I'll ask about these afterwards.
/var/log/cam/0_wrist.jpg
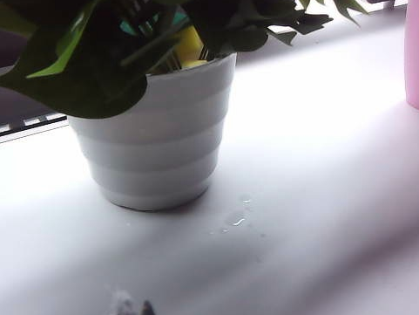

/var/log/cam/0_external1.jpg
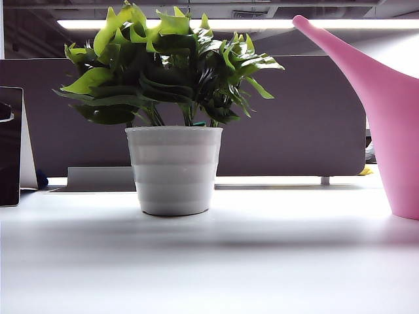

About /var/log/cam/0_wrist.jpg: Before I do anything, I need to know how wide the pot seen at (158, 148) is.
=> 12.6 cm
